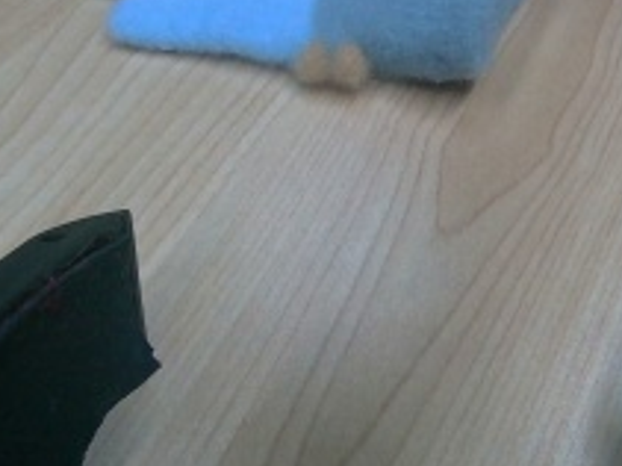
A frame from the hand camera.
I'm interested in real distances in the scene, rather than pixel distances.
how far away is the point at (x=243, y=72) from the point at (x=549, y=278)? The point at (x=549, y=278) and the point at (x=243, y=72) sit about 9.5 centimetres from each other.
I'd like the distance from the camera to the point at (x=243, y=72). By my estimate, the point at (x=243, y=72) is 17.0 centimetres from the camera.
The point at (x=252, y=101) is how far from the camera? In this image, the depth of the point at (x=252, y=101) is roughly 16.3 centimetres.
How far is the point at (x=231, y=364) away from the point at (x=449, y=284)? The point at (x=231, y=364) and the point at (x=449, y=284) sit about 4.5 centimetres from each other.
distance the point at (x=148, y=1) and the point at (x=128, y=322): The point at (x=148, y=1) and the point at (x=128, y=322) sit about 12.0 centimetres from each other.
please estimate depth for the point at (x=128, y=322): The z-distance from the camera to the point at (x=128, y=322) is 8.8 centimetres.
